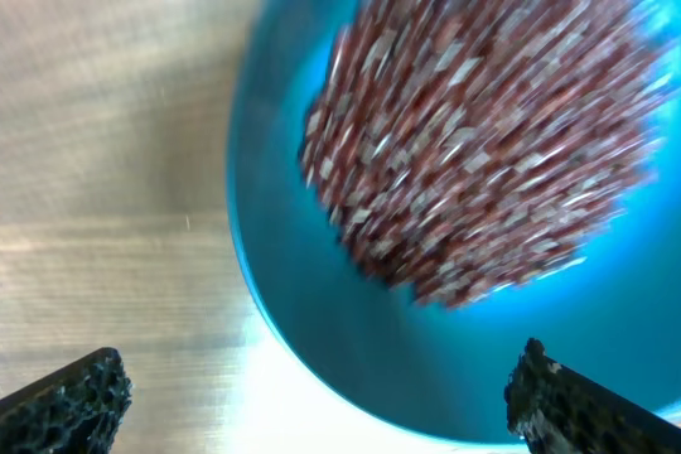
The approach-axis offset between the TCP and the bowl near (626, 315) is 4.6 centimetres.
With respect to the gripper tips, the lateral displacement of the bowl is 10.8 centimetres to the right.
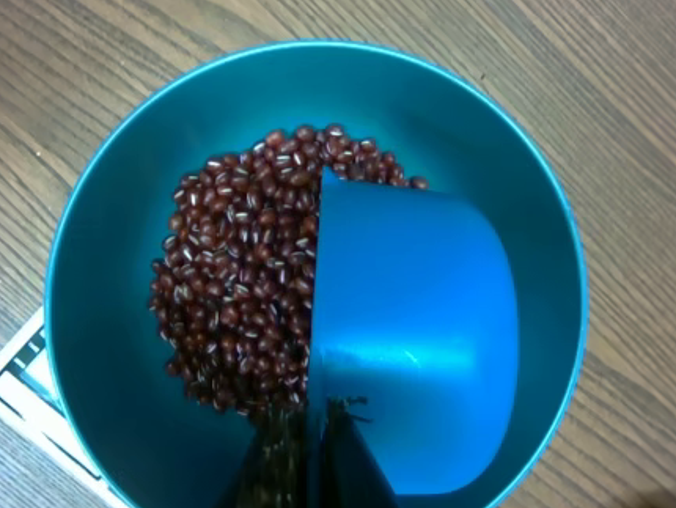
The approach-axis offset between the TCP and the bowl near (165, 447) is 6.3 centimetres.
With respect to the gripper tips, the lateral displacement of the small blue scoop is 1.8 centimetres to the right.
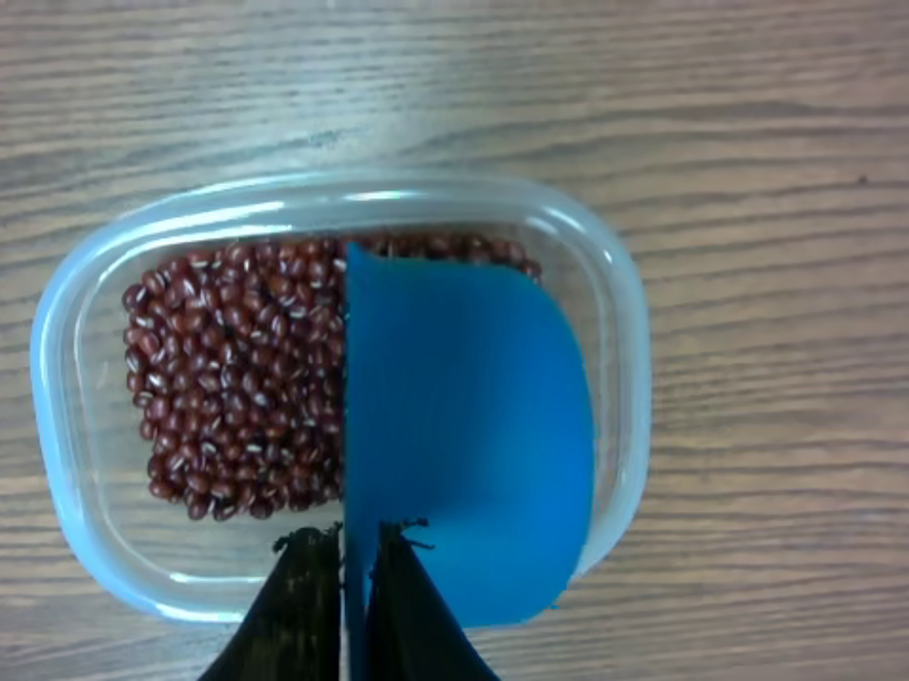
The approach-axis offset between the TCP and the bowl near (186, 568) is 11.2 centimetres.
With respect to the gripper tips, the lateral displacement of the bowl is 7.1 centimetres to the left.
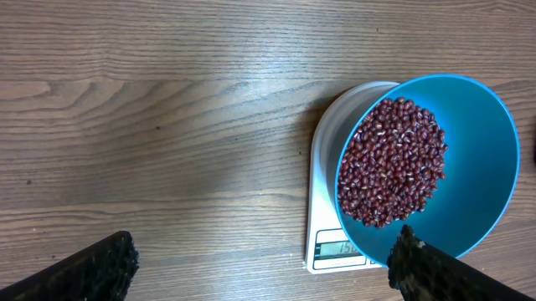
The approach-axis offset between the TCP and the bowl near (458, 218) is 13.7 centimetres.
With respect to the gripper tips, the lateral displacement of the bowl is 18.6 centimetres to the right.
